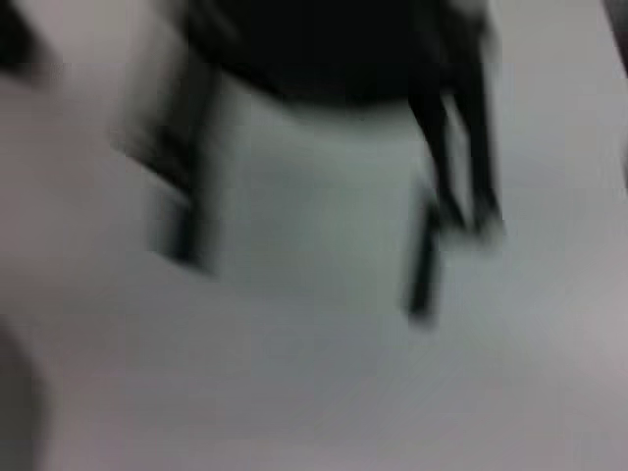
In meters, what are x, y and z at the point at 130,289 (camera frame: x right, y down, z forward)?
(-0.092, 0.026, 0.312)

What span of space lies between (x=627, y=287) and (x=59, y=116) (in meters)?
0.347

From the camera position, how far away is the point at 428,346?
31.0cm

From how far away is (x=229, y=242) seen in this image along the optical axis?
1.088 feet

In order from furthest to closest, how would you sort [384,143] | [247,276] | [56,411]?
[384,143], [247,276], [56,411]

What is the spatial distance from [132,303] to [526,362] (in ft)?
0.671

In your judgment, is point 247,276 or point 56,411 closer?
point 56,411

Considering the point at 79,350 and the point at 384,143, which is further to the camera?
the point at 384,143

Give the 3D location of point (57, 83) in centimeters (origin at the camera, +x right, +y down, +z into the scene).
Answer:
(-15.7, -9.8, 37.9)

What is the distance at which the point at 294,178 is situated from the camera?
35.9cm

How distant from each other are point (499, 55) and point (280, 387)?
287mm

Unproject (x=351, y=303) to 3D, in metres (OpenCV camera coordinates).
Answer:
(0.024, 0.034, 0.319)

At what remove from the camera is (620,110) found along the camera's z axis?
16.15 inches

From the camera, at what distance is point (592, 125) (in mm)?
401

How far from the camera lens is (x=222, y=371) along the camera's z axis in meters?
0.294

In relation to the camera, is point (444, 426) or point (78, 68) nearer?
point (444, 426)

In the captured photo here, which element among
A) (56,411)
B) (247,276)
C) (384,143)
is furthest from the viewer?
(384,143)

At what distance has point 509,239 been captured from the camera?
0.349 meters

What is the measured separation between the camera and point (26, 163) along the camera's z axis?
1.138ft

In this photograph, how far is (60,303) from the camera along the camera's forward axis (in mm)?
304

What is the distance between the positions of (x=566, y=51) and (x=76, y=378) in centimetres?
38.9

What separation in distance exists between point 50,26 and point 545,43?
1.134ft

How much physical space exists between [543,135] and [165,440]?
29.4cm
